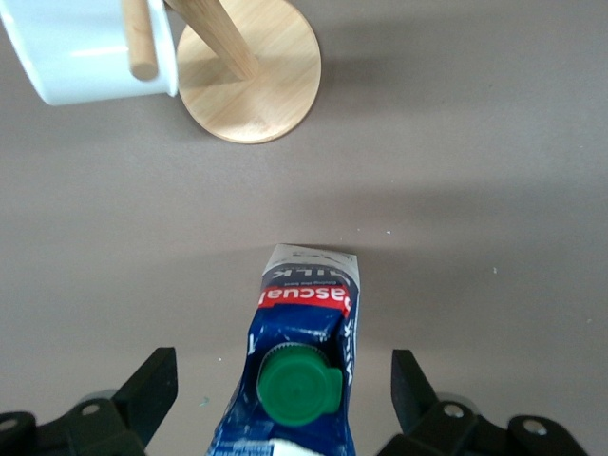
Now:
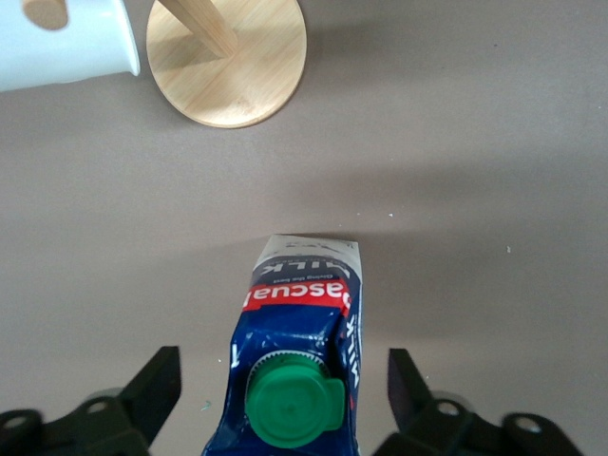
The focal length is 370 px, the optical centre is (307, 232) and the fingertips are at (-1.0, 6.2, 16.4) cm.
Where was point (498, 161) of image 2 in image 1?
[488, 189]
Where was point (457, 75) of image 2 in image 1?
[455, 109]
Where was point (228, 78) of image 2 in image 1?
[247, 99]
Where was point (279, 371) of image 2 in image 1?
[288, 359]
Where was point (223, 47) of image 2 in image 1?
[245, 70]
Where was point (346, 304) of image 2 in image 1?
[347, 307]
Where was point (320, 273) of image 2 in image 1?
[325, 279]
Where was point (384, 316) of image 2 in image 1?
[377, 326]
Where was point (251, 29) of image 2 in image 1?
[271, 57]
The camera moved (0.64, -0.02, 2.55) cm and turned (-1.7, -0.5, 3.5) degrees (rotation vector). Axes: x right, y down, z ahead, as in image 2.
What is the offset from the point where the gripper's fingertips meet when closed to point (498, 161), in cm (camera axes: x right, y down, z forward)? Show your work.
In image 1: (488, 189)
Lens distortion: small
With the camera's turn undone = (488, 189) rotated by (1.7, 0.5, -3.5) degrees = (489, 166)
Disparity in x = 489 - 498 = -9 px, too small to triangulate
Depth ≈ 29.8 cm
Right of the camera ≈ 15.6 cm
Down from the camera ≈ -5.7 cm
From the fingertips = (right, down, depth) - fingertips = (15.6, -5.7, 29.8) - (-1.0, 6.2, 16.4) = (16.6, -11.9, 13.4) cm
Is that point where the fingertips would close? no
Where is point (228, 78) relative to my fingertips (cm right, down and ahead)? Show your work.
In image 1: (247, 99)
Lens distortion: small, but there's too little parallax to triangulate reliably
Depth ≈ 28.7 cm
Right of the camera = (x - centre x) · depth / focal length = (228 - 307) · 28.7 / 370 = -6.1 cm
Down from the camera = (y - centre y) · depth / focal length = (78 - 232) · 28.7 / 370 = -11.9 cm
From the fingertips = (right, down, depth) - fingertips = (-6.1, -11.9, 28.7) - (-1.0, 6.2, 16.4) = (-5.1, -18.1, 12.3) cm
Is that point where the fingertips would close? no
